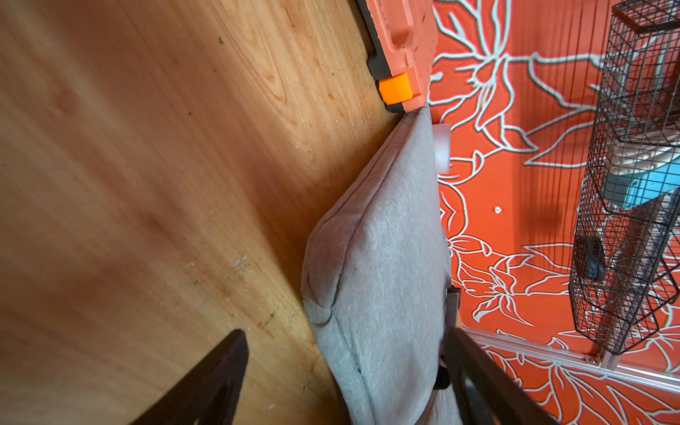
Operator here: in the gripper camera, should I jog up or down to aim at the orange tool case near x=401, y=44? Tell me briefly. Needs to go up.
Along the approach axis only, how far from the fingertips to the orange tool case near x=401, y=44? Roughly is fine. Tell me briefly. The orange tool case near x=401, y=44: 0.27m.
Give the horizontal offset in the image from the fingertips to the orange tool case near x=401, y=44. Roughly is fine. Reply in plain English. 0.07m to the right to line up with the orange tool case near x=401, y=44.
